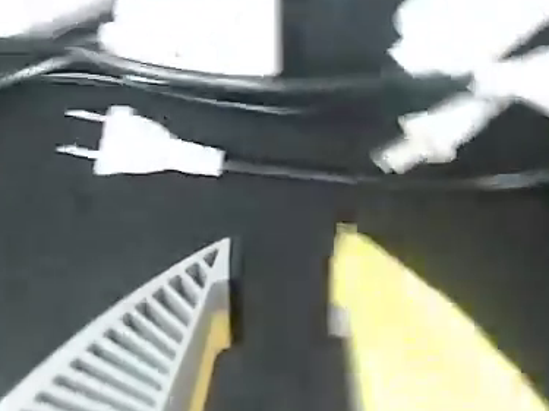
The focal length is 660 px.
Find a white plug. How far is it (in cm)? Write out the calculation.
Position in the image: (135, 146)
Endpoints: (140, 173), (141, 116)
Apparent span = √((141 − 140)² + (173 − 116)²) = 57 px
Physical span ≈ 2.4 cm
Depth = focal length × physical span / apparent span = 660 × 2.4 / 57 = 27.8 cm
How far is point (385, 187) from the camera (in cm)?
25.3
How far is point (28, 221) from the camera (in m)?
0.277
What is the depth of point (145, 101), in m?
0.275
